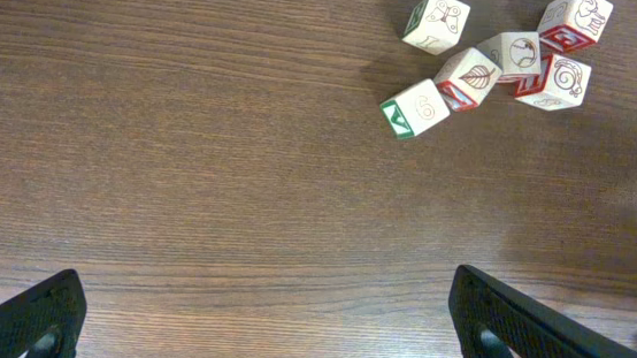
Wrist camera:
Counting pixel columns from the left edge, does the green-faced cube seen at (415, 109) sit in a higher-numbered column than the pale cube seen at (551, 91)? No
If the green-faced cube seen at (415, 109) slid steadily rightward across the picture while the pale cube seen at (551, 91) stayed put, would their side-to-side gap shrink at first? Yes
